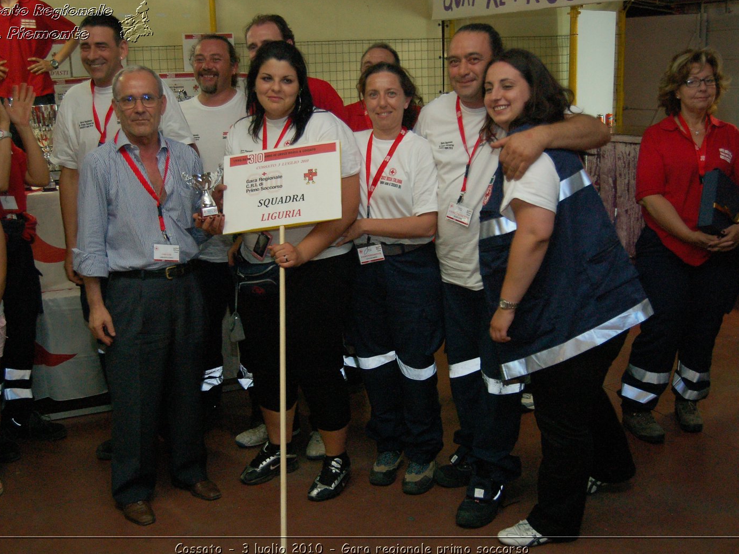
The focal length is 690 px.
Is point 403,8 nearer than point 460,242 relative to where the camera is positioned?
No

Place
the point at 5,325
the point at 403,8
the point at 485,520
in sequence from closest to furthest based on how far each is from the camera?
the point at 485,520
the point at 5,325
the point at 403,8

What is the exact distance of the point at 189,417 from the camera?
2.83 meters

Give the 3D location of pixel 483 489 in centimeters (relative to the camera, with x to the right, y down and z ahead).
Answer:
(44, 82, 266)

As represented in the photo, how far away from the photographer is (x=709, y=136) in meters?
3.18

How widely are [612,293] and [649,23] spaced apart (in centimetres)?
833

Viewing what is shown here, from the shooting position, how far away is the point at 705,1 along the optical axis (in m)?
8.94

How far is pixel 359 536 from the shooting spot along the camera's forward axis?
8.44 feet

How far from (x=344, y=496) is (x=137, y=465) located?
0.84 meters

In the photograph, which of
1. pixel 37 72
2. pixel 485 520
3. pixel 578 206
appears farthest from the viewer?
pixel 37 72

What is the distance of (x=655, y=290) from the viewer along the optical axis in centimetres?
323

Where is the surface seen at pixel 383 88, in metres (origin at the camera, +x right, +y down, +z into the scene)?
(0.05, -0.73, 2.67)

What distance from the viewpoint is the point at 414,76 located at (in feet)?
24.4

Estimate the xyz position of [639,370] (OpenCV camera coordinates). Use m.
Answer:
(1.28, 0.44, 3.32)

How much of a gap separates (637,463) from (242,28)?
573 centimetres

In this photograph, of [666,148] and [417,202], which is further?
[666,148]

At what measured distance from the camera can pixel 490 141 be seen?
8.23 ft

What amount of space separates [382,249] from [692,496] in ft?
5.20

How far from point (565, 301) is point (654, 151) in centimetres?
138

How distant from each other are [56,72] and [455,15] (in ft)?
11.8

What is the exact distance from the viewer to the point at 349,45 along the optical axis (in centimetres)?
739

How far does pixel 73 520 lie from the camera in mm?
2724

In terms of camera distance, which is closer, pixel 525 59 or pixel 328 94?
pixel 525 59
